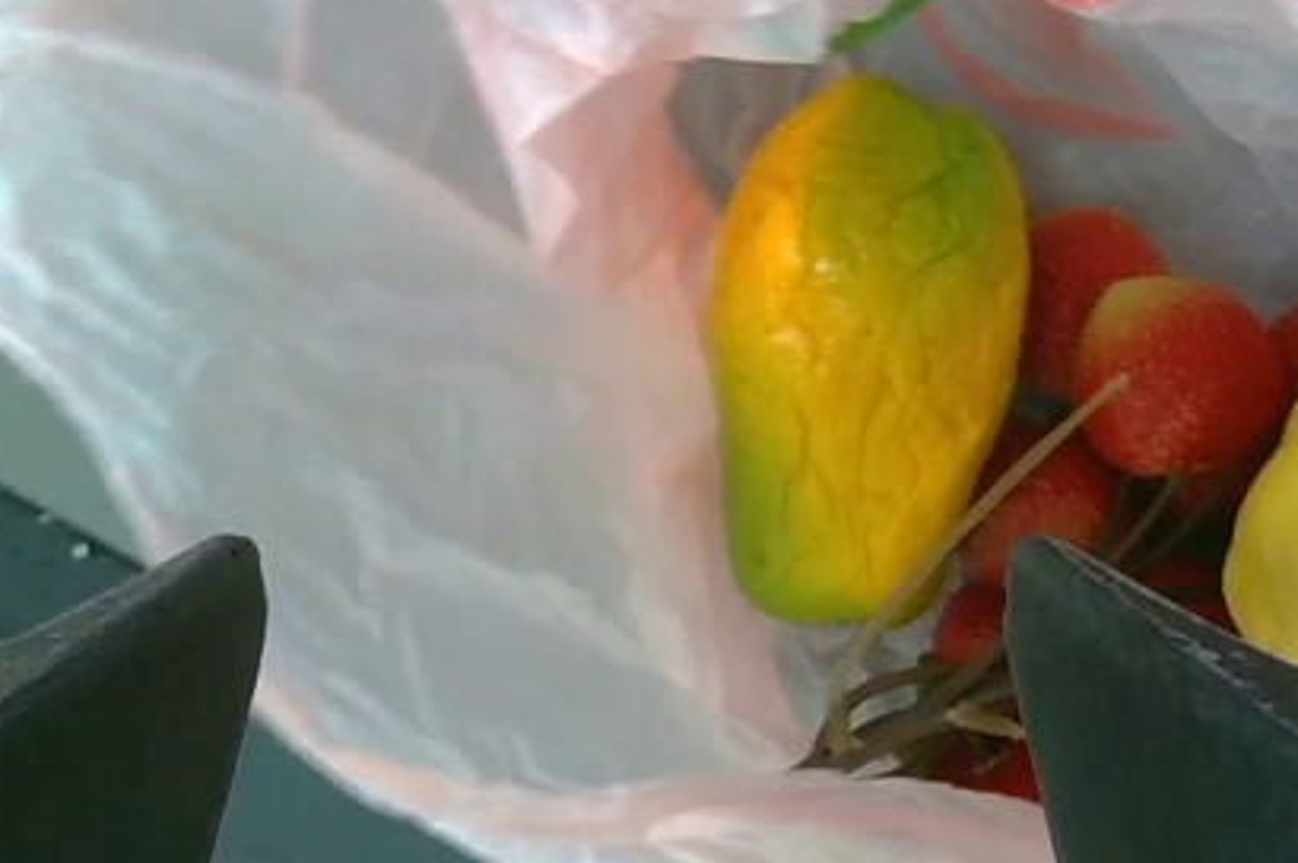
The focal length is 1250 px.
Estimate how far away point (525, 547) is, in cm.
21.9
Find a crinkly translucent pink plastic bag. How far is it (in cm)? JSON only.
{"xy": [322, 115], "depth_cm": 20.3}
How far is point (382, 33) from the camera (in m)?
0.209
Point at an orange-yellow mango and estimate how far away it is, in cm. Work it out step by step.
Position in the image: (871, 264)
Edge pixels: (823, 622), (896, 88)
Apparent span = sqrt((896 - 823)**2 + (622 - 88)**2) = 539 px
True span ~ 10.5 cm
Depth = focal length * true span / apparent span = 1250 * 10.5 / 539 = 24.4 cm
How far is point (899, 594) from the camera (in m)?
0.245
